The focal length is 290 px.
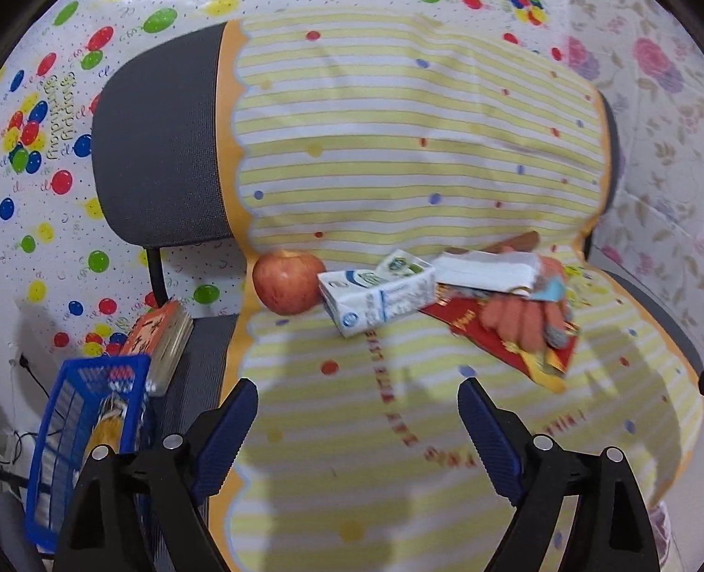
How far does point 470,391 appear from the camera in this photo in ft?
0.314

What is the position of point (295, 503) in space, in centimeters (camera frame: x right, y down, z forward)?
(-3.7, 13.9, 14.2)

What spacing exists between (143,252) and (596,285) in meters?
0.756

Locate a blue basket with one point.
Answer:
(82, 422)

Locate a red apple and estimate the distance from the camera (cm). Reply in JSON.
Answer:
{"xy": [284, 283], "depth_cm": 28.1}

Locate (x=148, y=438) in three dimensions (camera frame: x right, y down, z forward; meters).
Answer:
(-0.164, 0.117, 0.160)

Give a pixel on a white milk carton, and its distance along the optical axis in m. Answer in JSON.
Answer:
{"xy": [377, 294], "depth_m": 0.255}

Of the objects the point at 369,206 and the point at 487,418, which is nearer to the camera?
the point at 487,418

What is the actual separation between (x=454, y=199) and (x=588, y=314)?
0.785 feet

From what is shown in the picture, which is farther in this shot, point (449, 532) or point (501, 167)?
point (501, 167)

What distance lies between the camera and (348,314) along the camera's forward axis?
0.252m

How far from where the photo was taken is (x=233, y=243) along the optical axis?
456 mm

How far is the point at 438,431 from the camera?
6.96 inches

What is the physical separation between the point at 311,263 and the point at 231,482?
223 mm

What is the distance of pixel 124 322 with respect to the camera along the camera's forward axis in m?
0.446

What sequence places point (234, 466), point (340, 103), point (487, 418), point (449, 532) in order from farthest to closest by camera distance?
point (340, 103), point (234, 466), point (449, 532), point (487, 418)

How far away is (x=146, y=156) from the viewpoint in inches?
9.15

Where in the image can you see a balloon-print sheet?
(42, 143)

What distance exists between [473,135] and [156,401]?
0.427 meters

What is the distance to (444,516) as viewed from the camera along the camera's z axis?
126 mm

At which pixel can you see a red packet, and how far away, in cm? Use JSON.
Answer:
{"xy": [483, 338], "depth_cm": 24.0}

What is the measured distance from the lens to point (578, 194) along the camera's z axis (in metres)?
0.337
